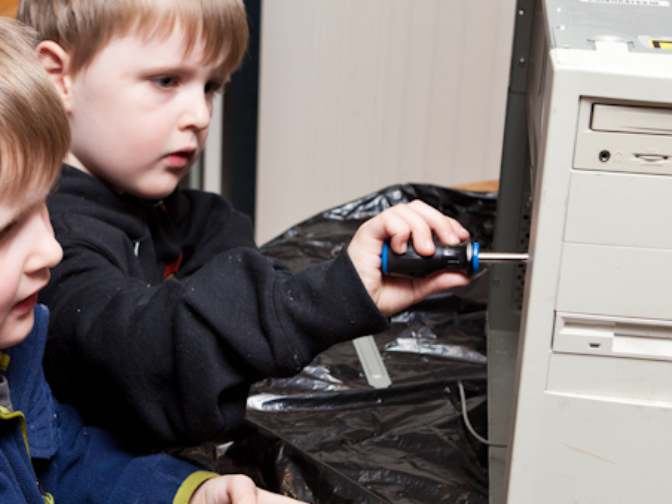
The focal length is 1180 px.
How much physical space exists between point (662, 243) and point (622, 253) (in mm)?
20

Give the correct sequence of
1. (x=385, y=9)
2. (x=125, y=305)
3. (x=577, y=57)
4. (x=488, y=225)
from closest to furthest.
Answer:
(x=577, y=57), (x=125, y=305), (x=488, y=225), (x=385, y=9)

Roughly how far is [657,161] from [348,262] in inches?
10.0

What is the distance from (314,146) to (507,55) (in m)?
0.38

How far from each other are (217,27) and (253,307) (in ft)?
0.93

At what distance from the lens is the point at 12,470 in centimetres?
74

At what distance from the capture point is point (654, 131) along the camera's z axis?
1.99 ft

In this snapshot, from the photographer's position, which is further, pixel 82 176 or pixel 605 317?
pixel 82 176

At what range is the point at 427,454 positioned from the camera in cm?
95

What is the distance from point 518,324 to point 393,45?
112 cm

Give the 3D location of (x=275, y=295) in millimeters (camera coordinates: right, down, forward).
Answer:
(-42, 30, 819)

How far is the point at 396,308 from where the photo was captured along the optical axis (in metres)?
0.85

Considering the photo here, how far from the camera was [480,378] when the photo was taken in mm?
1069

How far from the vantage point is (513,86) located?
1104mm

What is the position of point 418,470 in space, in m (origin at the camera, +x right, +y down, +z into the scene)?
(0.06, 0.17, 0.93)

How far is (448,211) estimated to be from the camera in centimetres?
137

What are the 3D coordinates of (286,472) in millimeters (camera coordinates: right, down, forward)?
(-38, 169, 906)

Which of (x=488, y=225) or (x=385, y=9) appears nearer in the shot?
(x=488, y=225)

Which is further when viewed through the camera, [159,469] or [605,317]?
[159,469]

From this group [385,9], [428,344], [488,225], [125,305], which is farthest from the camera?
[385,9]

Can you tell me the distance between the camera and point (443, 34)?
7.03 ft

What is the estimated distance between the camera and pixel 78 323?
0.87 meters

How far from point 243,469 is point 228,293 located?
0.58 ft
